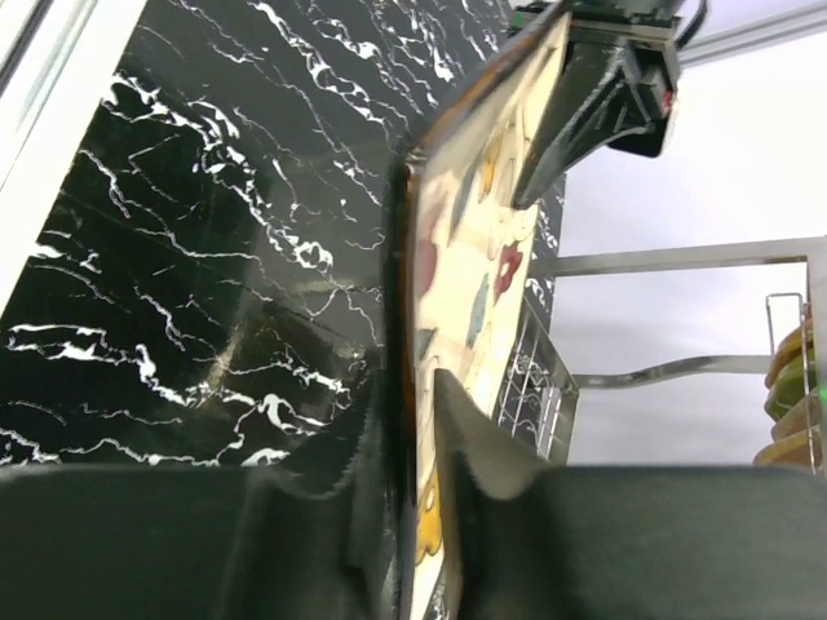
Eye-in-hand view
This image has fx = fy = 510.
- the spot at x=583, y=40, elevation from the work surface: 9.7 inches
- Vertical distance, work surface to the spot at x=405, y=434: 9.6 inches
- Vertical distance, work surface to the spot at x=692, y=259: 10.0 inches
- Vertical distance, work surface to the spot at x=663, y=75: 10.6 inches
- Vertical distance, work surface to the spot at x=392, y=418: 9.5 inches
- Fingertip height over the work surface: 9.0 inches
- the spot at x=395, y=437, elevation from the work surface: 9.5 inches
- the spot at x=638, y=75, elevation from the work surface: 10.3 inches
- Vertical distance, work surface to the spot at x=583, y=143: 9.2 inches
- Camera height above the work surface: 12.4 inches
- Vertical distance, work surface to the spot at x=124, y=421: 0.0 inches
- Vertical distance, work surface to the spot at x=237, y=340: 0.0 inches
